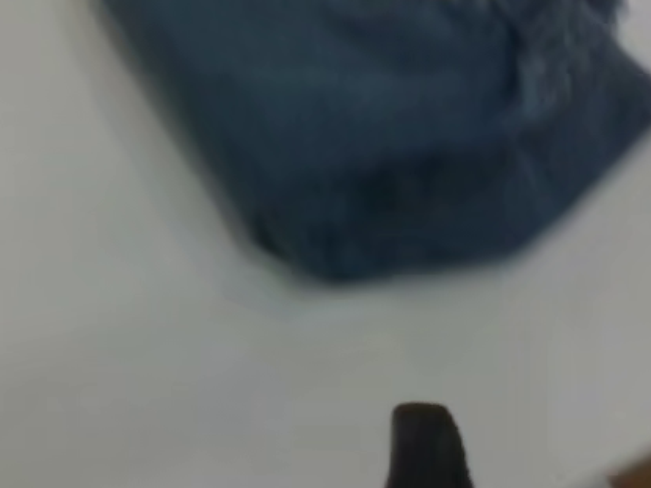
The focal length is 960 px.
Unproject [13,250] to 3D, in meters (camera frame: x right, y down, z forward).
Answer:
(-0.146, 0.003, 0.448)

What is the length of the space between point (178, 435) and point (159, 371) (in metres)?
0.031

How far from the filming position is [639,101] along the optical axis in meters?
0.532

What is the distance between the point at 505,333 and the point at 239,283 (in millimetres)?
132

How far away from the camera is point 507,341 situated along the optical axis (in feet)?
1.540

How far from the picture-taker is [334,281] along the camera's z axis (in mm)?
460

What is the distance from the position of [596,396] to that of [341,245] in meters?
0.142

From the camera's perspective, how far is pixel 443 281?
1.571ft

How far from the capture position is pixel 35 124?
48.2 cm

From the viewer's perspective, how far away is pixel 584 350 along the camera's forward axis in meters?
0.473

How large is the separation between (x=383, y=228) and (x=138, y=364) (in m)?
0.133

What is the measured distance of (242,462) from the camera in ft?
1.384

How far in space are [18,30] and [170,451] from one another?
0.787ft

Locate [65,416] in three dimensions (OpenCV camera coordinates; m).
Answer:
(-0.114, 0.076, 0.418)

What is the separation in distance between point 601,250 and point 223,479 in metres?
0.229

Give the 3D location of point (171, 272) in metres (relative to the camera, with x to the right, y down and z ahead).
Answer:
(-0.073, 0.014, 0.456)

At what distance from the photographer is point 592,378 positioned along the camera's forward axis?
46.7cm

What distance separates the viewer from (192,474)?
41.5 cm
